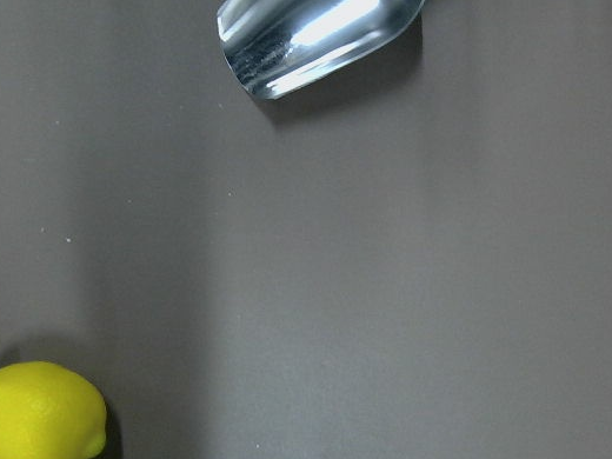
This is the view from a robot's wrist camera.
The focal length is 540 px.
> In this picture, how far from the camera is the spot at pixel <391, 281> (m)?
0.383
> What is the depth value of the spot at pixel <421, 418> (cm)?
38.3
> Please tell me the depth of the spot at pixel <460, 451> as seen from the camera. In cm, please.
38.2
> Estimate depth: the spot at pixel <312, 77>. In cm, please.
35.3
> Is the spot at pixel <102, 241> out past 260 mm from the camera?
yes
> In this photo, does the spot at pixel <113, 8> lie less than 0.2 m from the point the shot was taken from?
no
